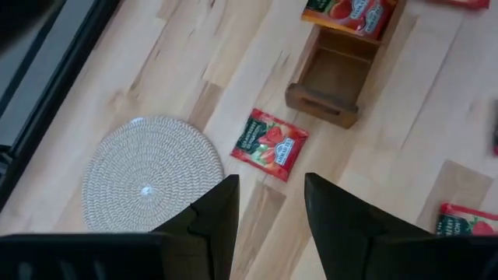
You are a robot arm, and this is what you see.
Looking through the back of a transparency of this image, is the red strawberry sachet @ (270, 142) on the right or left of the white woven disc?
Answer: left
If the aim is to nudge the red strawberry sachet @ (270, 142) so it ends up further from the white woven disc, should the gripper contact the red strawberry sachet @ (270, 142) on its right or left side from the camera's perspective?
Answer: left
